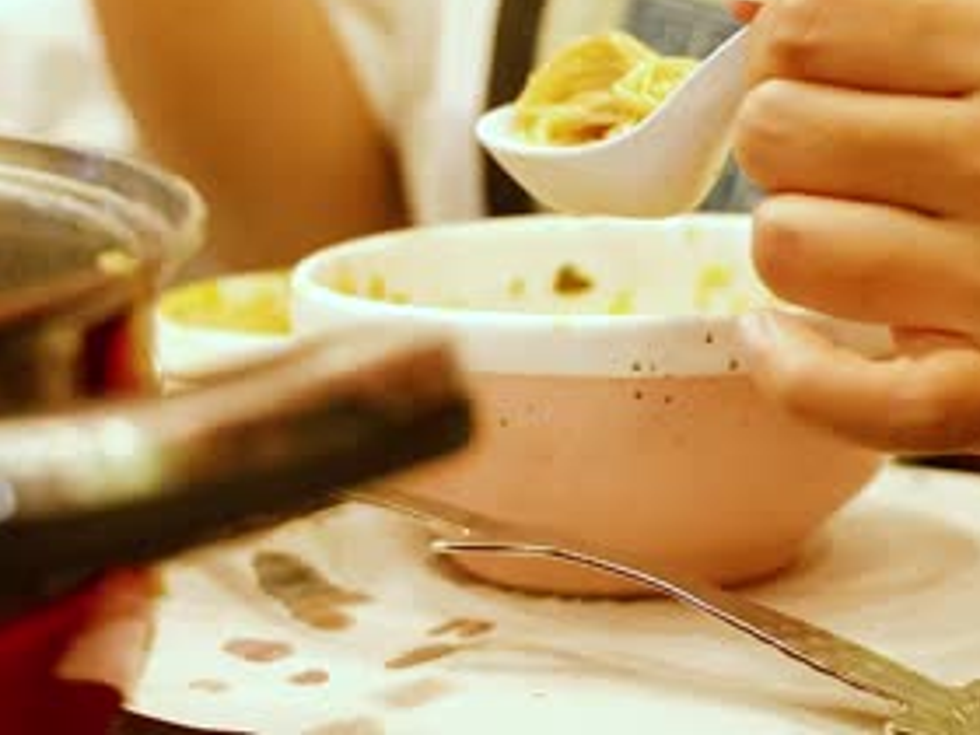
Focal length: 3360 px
Can u tell how long the food in spoon at (596, 89) is
I need it in mm.
Answer: That's around 46 mm.
How far apart, point to point, are the white ceramic spoon at (638, 152) and the food in spoon at (596, 89)? I need it in mm.
Answer: roughly 54 mm
what is distance of the white ceramic spoon at (638, 152) to the camera
I need it in mm.
Answer: The white ceramic spoon at (638, 152) sits about 779 mm away.
